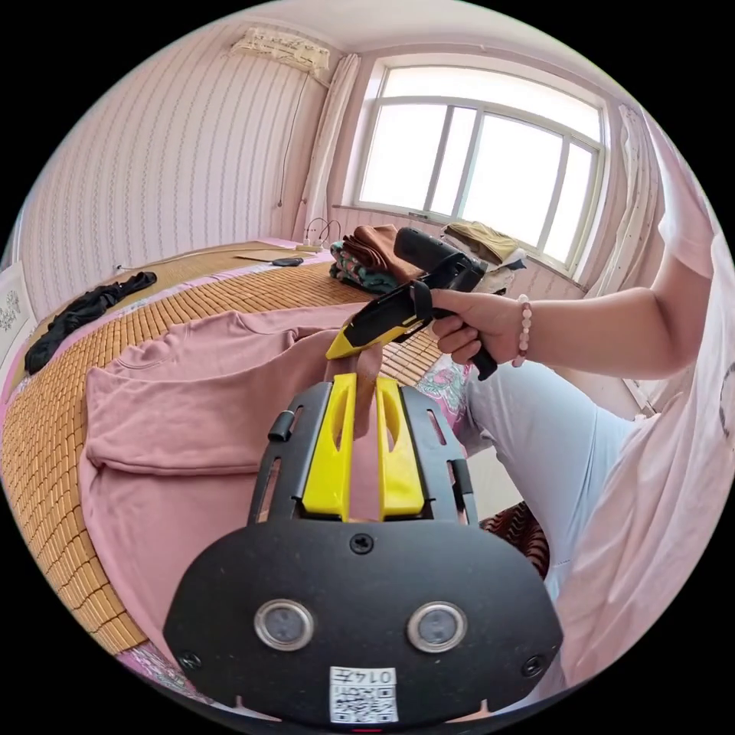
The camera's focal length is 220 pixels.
From the camera, the point at (189, 380) is more distant than the point at (321, 468) by nine inches.
The distance between the camera and the point at (271, 301) comes out to twenty-four inches.
In camera coordinates, the point at (200, 371) has a depth of thirteen inches.
In this photo, of the point at (455, 197) and the point at (514, 248), the one closer to the camera is the point at (514, 248).
The estimated depth of the point at (545, 465) from the camera is nine inches.
The 3D distance between the point at (271, 301) and the point at (455, 197) comes to seventy-two inches.
